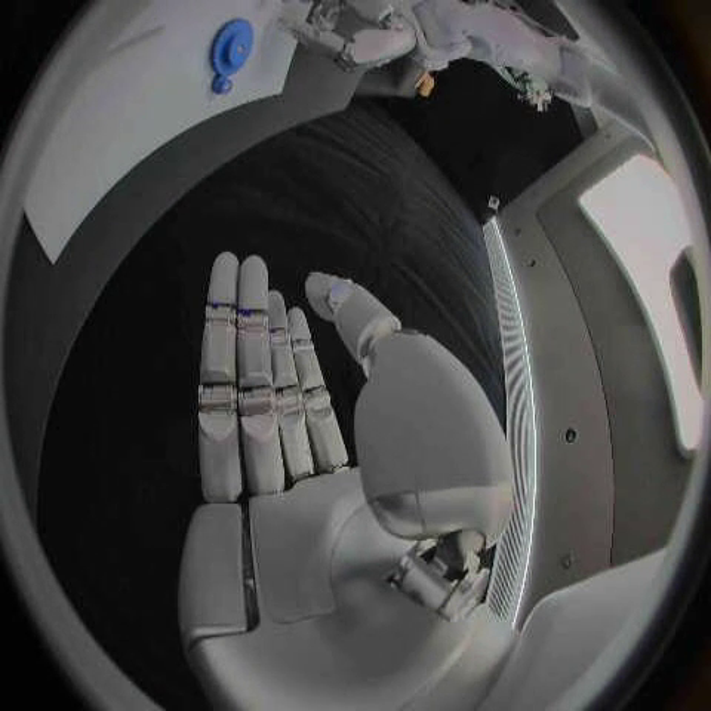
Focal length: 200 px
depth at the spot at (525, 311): 176.7 centimeters
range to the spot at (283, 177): 64.6 centimeters
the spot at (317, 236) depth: 69.2 centimeters
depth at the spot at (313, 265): 66.3 centimeters
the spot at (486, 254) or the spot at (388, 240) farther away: the spot at (486, 254)
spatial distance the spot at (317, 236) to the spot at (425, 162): 164.3 centimeters
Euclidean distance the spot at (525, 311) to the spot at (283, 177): 255.6 centimeters
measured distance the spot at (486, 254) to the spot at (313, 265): 240.4 centimeters
